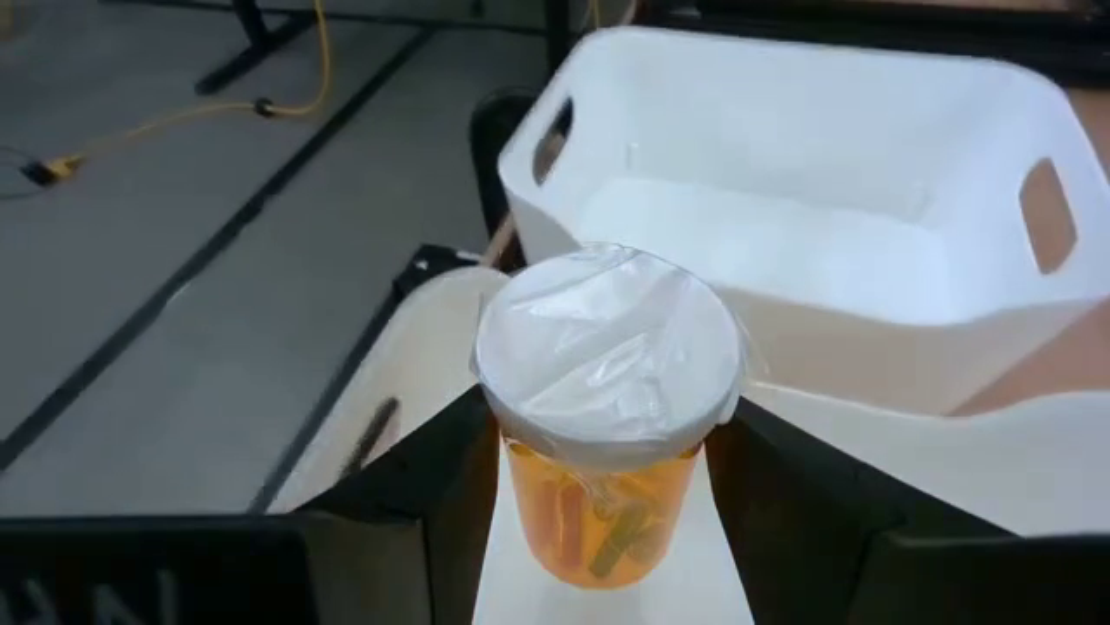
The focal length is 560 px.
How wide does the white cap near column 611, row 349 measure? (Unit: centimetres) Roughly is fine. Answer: About 4 centimetres.
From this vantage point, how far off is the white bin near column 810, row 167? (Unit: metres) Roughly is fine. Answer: 0.29 metres from the camera.
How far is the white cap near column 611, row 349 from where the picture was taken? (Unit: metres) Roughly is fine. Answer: 0.09 metres or so.
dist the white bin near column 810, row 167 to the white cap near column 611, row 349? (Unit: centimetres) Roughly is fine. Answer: Roughly 24 centimetres.
